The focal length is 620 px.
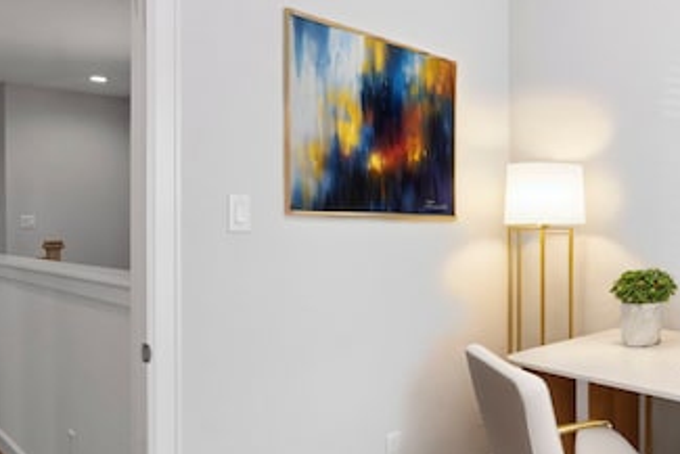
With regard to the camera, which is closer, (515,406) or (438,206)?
(515,406)

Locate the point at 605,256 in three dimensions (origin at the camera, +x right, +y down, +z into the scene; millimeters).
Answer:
(1155, 127, 2509)

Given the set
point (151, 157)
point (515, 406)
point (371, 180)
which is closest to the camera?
point (515, 406)

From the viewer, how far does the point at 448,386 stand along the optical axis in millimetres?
2653

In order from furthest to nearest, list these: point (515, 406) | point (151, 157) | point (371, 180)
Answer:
point (371, 180)
point (151, 157)
point (515, 406)

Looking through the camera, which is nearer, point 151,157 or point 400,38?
point 151,157

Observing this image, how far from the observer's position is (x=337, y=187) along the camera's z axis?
7.41 feet

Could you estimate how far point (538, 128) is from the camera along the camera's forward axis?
2792mm

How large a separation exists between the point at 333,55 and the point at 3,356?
2.50 meters

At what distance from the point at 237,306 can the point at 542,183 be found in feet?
4.19

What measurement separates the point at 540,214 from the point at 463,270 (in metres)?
0.47

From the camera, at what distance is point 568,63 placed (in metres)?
2.66

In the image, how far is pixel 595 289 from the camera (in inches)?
101

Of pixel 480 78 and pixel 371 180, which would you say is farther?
pixel 480 78

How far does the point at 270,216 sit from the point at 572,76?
4.99 ft

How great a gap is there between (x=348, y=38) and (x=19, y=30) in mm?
3196

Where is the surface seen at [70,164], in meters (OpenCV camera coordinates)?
(-2.57, -0.61, 6.67)

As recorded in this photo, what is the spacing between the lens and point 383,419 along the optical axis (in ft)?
7.94

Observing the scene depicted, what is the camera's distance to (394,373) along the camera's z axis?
2.45 metres

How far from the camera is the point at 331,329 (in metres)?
2.26

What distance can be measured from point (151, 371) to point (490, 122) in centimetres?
184

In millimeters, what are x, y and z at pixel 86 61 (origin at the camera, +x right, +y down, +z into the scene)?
(-1975, -1328, 5458)

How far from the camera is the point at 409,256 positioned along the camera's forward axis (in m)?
2.50
